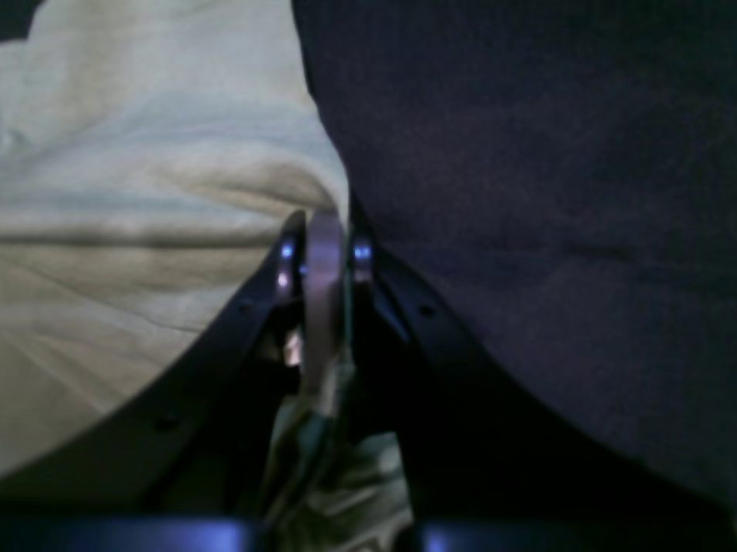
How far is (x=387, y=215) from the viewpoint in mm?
176

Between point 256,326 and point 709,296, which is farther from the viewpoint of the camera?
point 709,296

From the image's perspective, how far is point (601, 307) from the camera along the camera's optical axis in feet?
0.571

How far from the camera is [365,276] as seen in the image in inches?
3.70

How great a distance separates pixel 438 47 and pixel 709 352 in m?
0.160

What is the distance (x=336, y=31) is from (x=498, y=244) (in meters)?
0.110

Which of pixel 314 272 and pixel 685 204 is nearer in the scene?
pixel 314 272

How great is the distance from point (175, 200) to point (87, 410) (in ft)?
0.271

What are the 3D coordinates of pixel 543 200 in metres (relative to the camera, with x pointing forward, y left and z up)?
(0.173, -0.069, 0.030)

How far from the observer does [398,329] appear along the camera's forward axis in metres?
0.082

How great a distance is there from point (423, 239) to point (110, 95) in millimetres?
136

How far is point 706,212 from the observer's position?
0.561ft

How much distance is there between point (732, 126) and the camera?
0.556ft

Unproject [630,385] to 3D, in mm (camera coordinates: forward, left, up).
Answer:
(174, -103, -43)

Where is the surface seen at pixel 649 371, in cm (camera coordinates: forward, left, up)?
(17.3, -10.9, -3.7)

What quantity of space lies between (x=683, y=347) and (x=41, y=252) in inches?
9.68

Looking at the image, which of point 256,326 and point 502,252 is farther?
point 502,252

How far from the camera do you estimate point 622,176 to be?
0.172m

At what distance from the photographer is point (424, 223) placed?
0.176m

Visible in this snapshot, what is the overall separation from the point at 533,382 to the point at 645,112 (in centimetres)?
11.4

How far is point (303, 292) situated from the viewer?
3.74 inches
